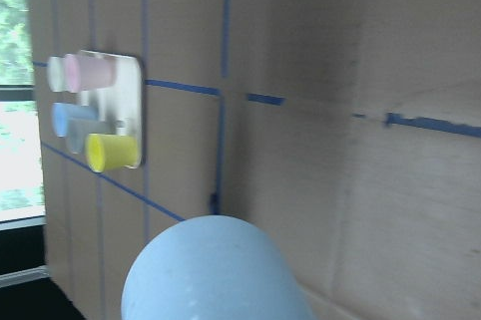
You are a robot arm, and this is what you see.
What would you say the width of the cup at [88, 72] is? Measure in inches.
2.4
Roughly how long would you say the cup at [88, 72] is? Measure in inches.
3.8
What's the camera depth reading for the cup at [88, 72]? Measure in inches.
34.9
